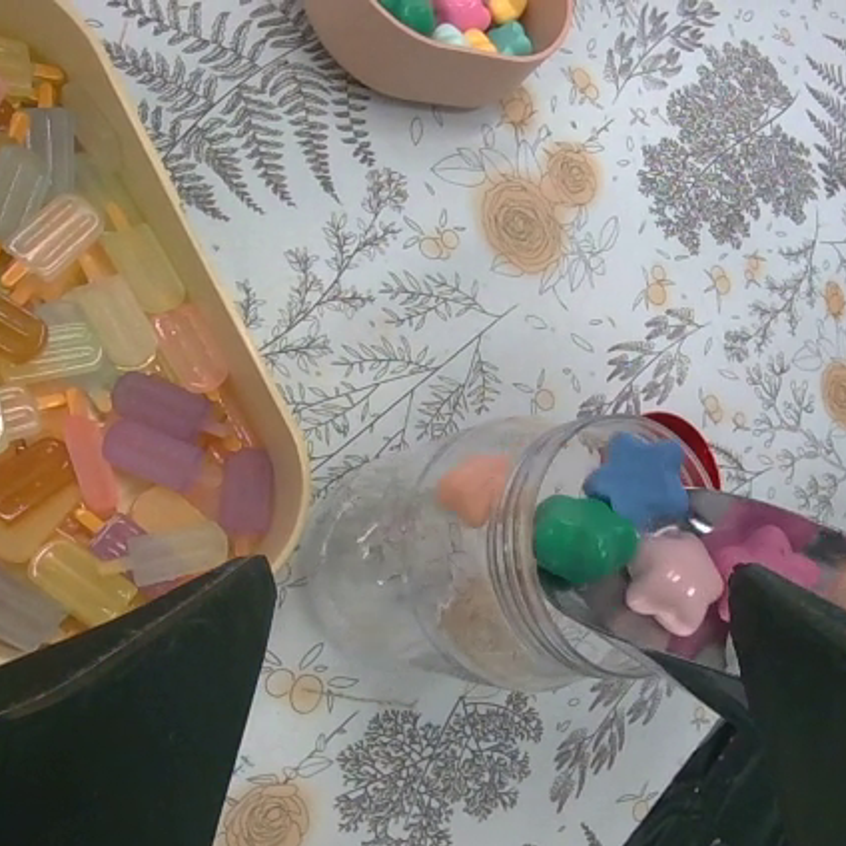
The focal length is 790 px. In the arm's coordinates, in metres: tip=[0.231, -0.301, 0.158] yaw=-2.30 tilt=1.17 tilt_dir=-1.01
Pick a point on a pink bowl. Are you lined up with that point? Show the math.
Pink bowl: pixel (404, 64)
Spot straight below the gripper: (279, 610)
Offset right in the image ≈ 0.022 m
Offset up in the image ≈ 0.196 m
Image right, in the arm's axes = (cos(yaw), sin(yaw)) = (cos(-2.30), sin(-2.30)) = (-0.666, -0.746)
Image up, in the arm's axes = (-sin(yaw), cos(yaw)) = (0.746, -0.666)
Move = offset right × image right + offset up × image up = 0.022 × (-0.666, -0.746) + 0.196 × (0.746, -0.666) = (0.132, -0.147) m
New position = tip + move = (0.231, -0.301) + (0.132, -0.147) = (0.363, -0.448) m
Length of the move = √(0.132² + (-0.147)²) = 0.198 m
Lined up (within 0.02 m)? 0.198 ≥ 0.02, so no
